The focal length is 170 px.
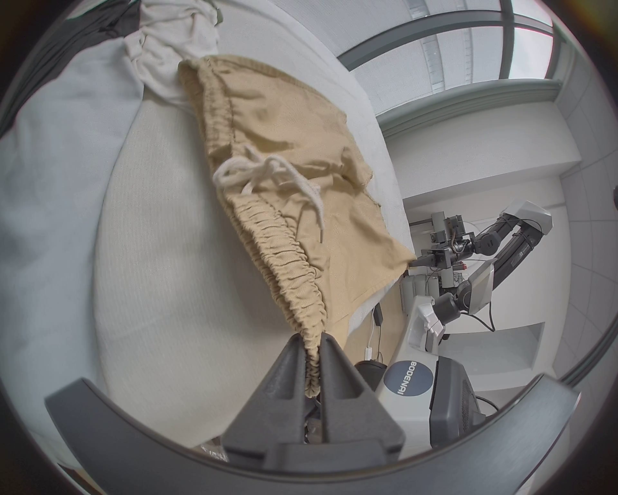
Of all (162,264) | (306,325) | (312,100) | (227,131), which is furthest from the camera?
(312,100)

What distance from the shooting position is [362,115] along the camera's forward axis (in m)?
0.611

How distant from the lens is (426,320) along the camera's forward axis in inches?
14.73

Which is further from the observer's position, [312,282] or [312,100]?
[312,100]

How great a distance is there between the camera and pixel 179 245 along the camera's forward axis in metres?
0.111

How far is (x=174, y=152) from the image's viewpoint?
111 millimetres

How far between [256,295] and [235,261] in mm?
38

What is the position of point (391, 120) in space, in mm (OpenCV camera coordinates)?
(862, -1325, 1353)

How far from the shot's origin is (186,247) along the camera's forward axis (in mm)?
115

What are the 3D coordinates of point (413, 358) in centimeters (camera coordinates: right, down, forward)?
(18.0, 18.9, 22.3)

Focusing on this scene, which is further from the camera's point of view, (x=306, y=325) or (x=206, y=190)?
(x=206, y=190)

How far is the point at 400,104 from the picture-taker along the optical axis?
120.1cm

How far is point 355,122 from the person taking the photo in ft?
1.637

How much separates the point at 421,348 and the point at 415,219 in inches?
97.94

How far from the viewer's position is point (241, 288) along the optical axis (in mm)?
145

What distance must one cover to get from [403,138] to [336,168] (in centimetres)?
211.0

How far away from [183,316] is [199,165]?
0.133 metres

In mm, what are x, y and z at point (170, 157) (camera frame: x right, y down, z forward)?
(-120, -79, 108)

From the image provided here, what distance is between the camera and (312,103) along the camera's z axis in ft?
0.871

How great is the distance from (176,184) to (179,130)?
2.35 inches

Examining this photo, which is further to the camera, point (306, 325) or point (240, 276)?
point (240, 276)

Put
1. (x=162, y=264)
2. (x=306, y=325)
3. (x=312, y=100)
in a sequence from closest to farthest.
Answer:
(x=306, y=325)
(x=162, y=264)
(x=312, y=100)

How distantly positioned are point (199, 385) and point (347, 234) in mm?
295
